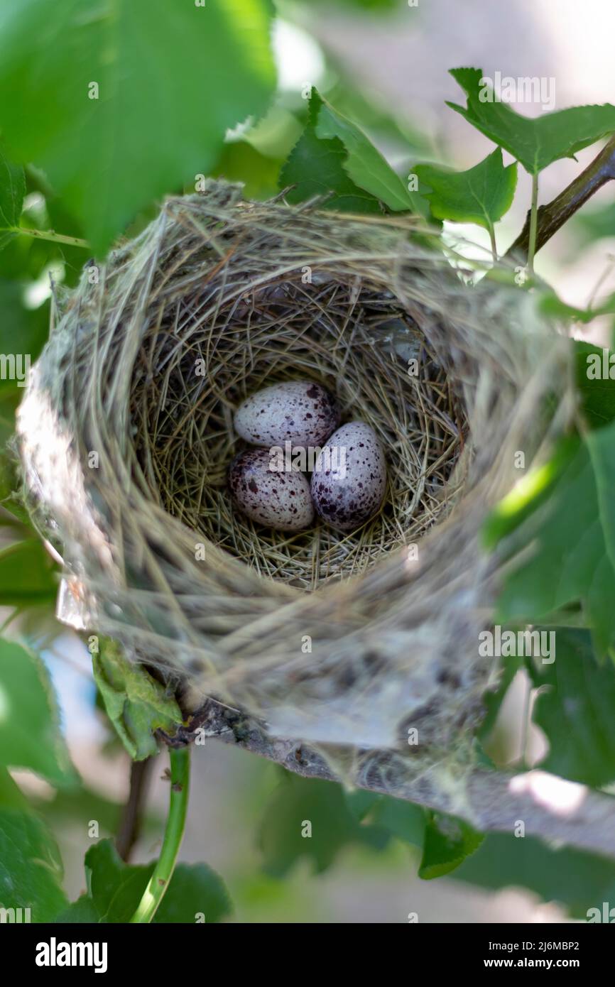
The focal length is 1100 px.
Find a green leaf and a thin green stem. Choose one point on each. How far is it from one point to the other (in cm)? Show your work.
Green leaf: pixel (132, 883), depth ≈ 22.6 cm
Thin green stem: pixel (168, 840), depth ≈ 20.6 cm
Gap across the image ≈ 1.8 cm
Depth gap = 22.6 - 20.6 = 2.0 cm
Straight-line distance = √(gap across the image² + depth gap²) = √(1.8² + 2.0²) = 2.7 cm
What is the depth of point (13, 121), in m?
0.159
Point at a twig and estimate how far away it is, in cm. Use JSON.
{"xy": [133, 807], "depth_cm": 25.8}
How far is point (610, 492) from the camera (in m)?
0.169
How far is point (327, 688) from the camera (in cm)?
17.7
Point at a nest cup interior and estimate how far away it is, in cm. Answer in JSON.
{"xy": [276, 349], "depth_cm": 24.2}
